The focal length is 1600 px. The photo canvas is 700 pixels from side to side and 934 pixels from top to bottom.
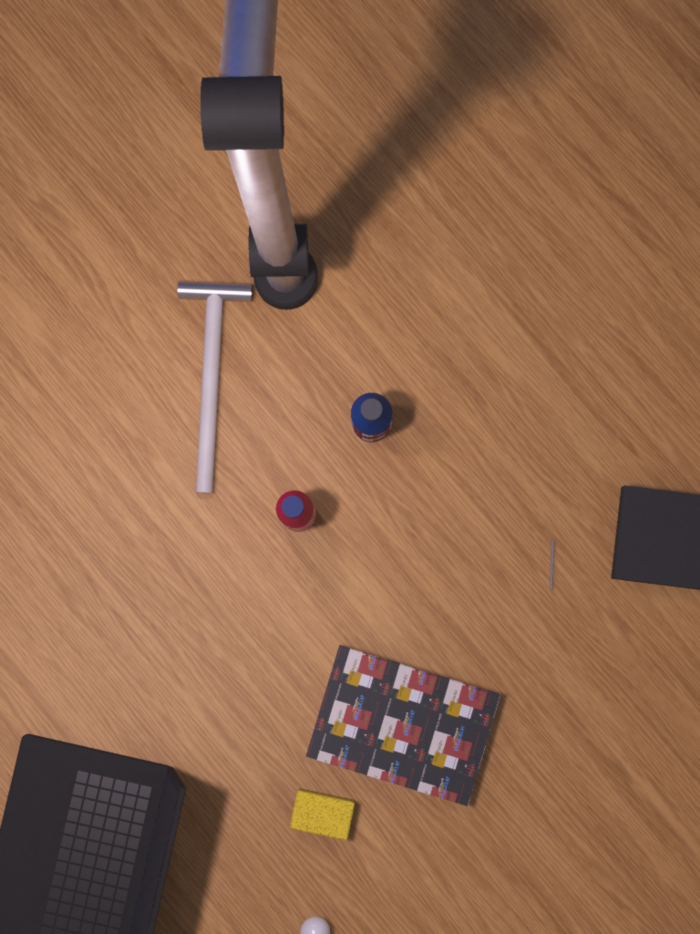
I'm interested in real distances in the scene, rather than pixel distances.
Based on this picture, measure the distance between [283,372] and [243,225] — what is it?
23.3cm

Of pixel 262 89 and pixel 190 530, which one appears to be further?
pixel 190 530

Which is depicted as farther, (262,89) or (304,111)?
(304,111)

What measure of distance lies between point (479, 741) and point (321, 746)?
23.0cm

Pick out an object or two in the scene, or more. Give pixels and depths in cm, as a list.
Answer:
- book (403,725): 231.8 cm

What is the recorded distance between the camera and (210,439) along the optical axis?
2369 millimetres

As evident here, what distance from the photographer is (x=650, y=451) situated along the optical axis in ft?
7.812

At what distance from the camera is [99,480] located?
7.844 ft

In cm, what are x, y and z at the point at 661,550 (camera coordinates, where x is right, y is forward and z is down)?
(45.4, 233.2, 12.2)

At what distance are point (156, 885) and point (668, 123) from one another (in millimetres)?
1343

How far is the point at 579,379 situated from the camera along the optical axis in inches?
94.20

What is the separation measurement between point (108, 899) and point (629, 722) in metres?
0.803

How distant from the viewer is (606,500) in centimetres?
237.6

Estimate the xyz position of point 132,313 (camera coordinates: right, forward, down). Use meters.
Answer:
(-0.328, 2.413, -0.232)

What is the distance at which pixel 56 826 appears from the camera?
2334 mm

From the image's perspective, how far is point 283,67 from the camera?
8.017 feet

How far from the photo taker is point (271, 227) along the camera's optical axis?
78.11 inches
